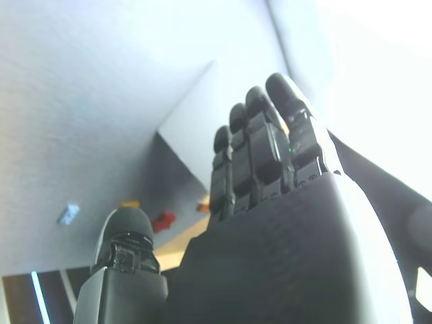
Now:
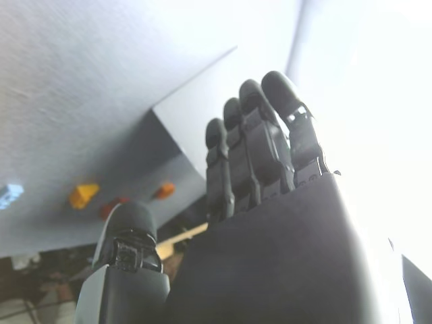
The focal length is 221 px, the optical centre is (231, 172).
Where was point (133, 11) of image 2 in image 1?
[109, 61]
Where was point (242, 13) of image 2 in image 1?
[206, 31]
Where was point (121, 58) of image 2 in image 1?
[115, 96]
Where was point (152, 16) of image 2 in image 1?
[125, 60]
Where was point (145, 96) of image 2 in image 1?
[148, 121]
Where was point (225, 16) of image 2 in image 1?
[190, 39]
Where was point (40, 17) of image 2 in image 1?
[48, 84]
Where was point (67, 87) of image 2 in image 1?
[84, 126]
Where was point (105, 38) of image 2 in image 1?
[97, 86]
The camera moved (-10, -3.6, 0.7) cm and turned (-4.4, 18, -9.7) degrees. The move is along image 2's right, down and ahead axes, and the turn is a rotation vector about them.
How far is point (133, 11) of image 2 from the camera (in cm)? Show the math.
Same point in image 1: (109, 61)
Lens distortion: small
Without the rotation = (109, 61) rotated by (4.4, -18, 9.7) degrees = (16, -28)
Shift in x = 16 - 133 = -117 px
Pixels from centre = 16 - 231 = -215 px
Depth = (focal length · move right - pixels from centre · move ahead) / shift = (221 · (-10) - (-215) · 0.7) / (-117) = (-2210 - (-150.5)) / (-117) = -2059.5 / (-117) = 17.6 cm
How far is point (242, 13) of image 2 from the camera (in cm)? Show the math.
Same point in image 1: (206, 31)
Lens distortion: small
Without the rotation = (206, 31) rotated by (4.4, -18, 9.7) degrees = (157, -15)
Shift in x = 157 - 242 = -85 px
Pixels from centre = 157 - 231 = -74 px
Depth = (focal length · move right - pixels from centre · move ahead) / shift = (221 · (-10) - (-74) · 0.7) / (-85) = (-2210 - (-51.8)) / (-85) = -2158.2 / (-85) = 25.4 cm
